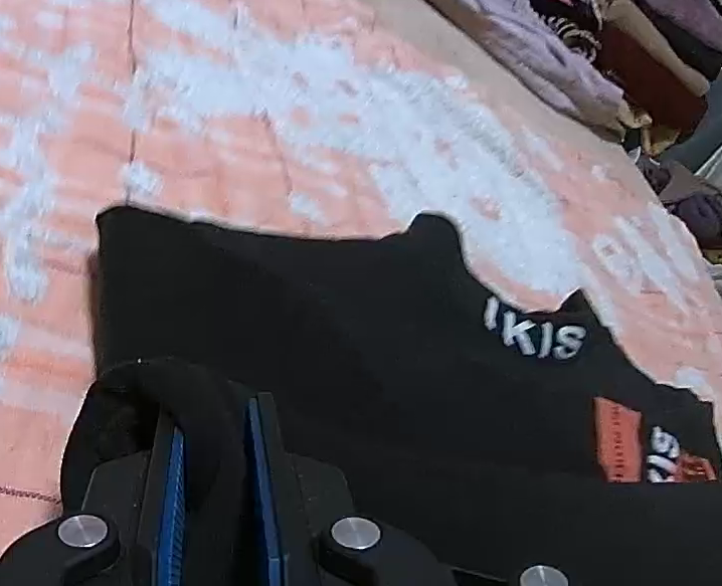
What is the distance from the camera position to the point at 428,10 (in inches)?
29.59

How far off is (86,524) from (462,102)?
50.1cm

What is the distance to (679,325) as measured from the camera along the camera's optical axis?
1.777 ft

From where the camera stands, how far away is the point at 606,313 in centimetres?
43.7

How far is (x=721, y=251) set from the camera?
1.534 metres

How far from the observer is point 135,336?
15.8cm

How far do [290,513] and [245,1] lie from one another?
0.421m

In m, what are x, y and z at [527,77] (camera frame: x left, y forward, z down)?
(-0.241, 0.799, -0.288)

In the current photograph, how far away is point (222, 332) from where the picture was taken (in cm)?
16.4

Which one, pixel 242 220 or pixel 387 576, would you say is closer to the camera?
pixel 387 576

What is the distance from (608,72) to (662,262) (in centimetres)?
126.8

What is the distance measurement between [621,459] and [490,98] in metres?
0.429

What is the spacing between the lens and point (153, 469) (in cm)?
9.0

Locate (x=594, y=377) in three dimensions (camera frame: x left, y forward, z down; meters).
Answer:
(-0.131, 0.323, 0.046)

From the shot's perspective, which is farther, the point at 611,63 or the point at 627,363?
the point at 611,63

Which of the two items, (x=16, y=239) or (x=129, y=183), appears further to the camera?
(x=129, y=183)

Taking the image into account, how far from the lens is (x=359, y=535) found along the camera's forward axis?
7.8 centimetres

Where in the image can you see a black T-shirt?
(384, 363)
